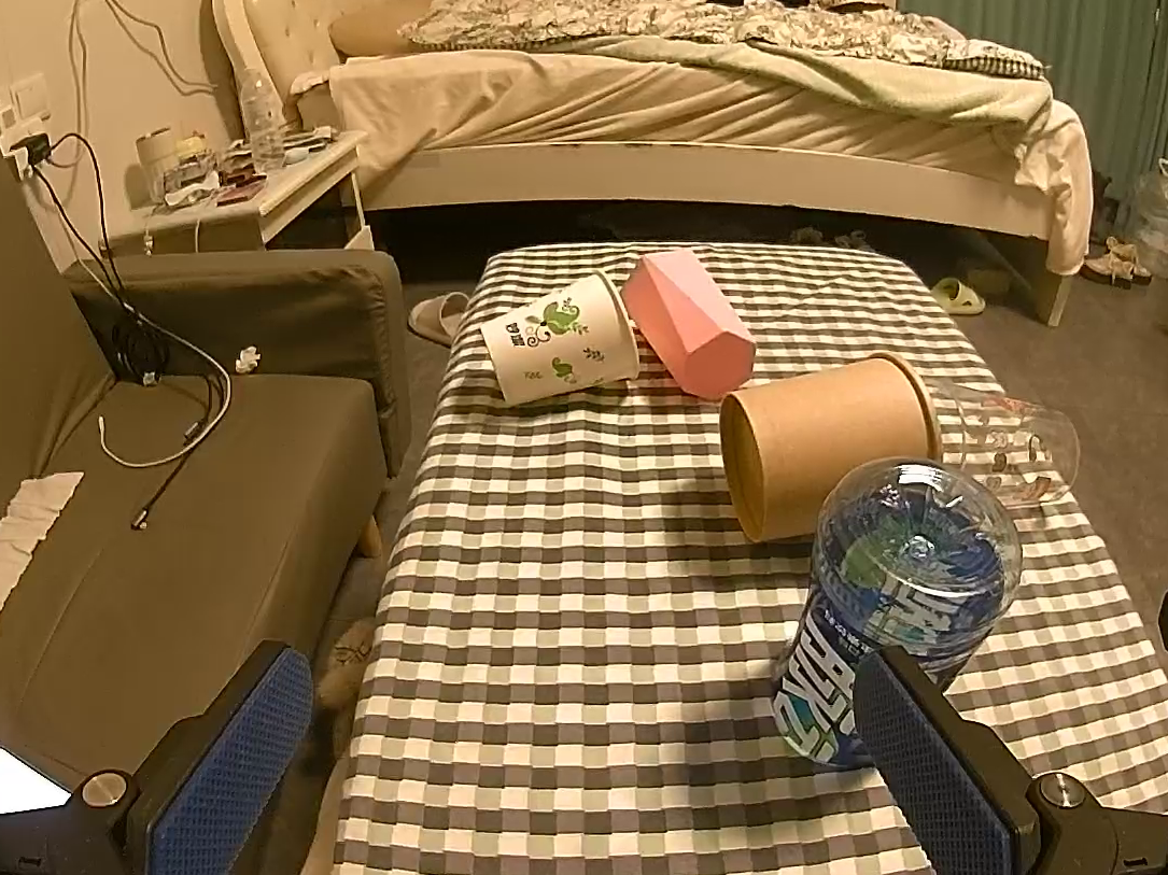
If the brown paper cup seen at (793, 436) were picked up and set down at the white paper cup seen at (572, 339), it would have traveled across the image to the left.
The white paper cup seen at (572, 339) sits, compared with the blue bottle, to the left in the photo.
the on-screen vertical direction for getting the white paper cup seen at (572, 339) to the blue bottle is down
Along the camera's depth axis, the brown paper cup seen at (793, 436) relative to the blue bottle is farther.
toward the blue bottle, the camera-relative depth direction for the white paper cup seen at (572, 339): closer
